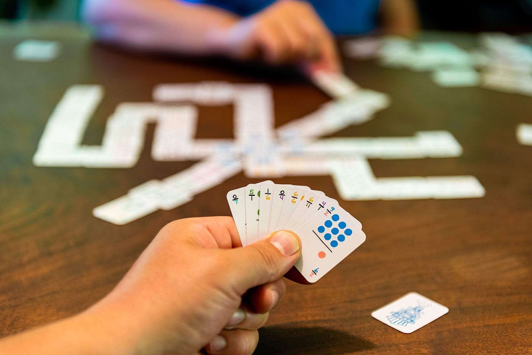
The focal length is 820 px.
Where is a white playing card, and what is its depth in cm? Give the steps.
Location: (327, 241)
Edge pixels: (303, 276), (347, 212)
Apparent size = sqrt((347 - 303)**2 + (276 - 212)**2) = 78 px
Real size ~ 6.3 cm
Distance from the camera = focal length * real size / apparent size = 820 * 6.3 / 78 = 66.2 cm
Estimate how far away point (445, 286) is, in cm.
73.4
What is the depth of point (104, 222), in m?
0.830
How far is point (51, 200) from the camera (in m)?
0.879
